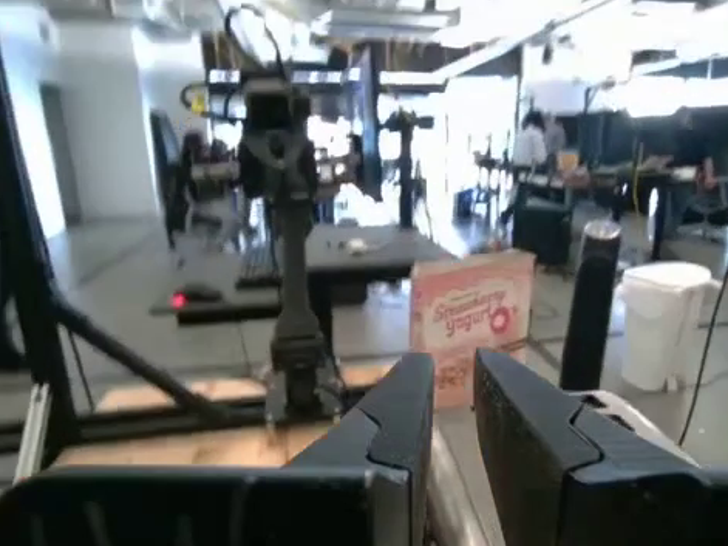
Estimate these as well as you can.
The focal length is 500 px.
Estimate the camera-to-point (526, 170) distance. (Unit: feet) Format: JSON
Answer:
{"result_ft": 16.8}
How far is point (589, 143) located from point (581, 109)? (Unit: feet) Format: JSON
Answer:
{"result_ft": 1.2}
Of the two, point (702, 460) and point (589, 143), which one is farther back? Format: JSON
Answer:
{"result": "point (589, 143)"}
